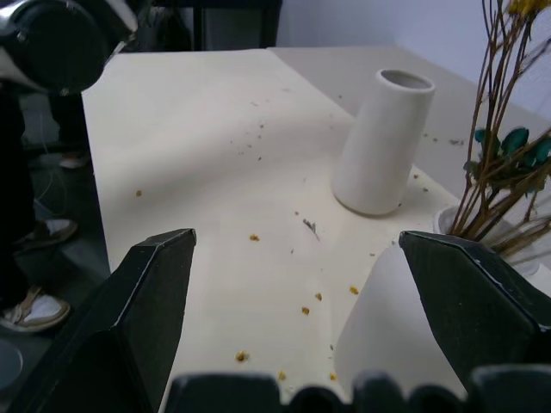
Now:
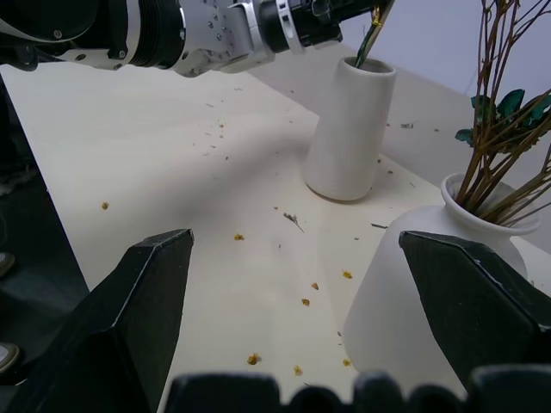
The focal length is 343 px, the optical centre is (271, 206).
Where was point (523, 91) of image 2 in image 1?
[526, 130]
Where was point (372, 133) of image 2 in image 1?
[402, 150]
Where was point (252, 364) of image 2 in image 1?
[241, 361]
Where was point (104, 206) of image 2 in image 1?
[138, 194]
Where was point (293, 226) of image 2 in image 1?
[310, 234]
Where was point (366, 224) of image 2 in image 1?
[387, 240]
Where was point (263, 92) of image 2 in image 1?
[310, 95]
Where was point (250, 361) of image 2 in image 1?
[237, 357]
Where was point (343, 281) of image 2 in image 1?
[347, 296]
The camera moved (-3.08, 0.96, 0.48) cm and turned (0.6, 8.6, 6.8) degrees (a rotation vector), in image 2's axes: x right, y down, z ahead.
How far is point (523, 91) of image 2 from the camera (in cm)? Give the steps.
Same point in image 1: (526, 130)
Lens distortion: small
With the camera's turn undone = (526, 130) rotated by (-0.6, -8.6, -6.8) degrees = (444, 116)
Parallax in x = 444 - 523 = -79 px
Pixels from centre = 444 - 271 = 173 px
Depth = (focal length * move right - pixels from centre * move ahead) / parallax = (343 * (-3.08) - 173 * 0.48) / (-79) = (-1056.44 - 83.04) / (-79) = -1139.48 / (-79) = 14.4 cm
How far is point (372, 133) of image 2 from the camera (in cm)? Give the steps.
Same point in image 1: (402, 150)
Lens distortion: small
With the camera's turn undone = (402, 150) rotated by (-0.6, -8.6, -6.8) degrees = (339, 145)
Parallax in x = 339 - 372 = -33 px
Pixels from centre = 339 - 271 = 68 px
Depth = (focal length * move right - pixels from centre * move ahead) / parallax = (343 * (-3.08) - 68 * 0.48) / (-33) = (-1056.44 - 32.64) / (-33) = -1089.08 / (-33) = 33.0 cm
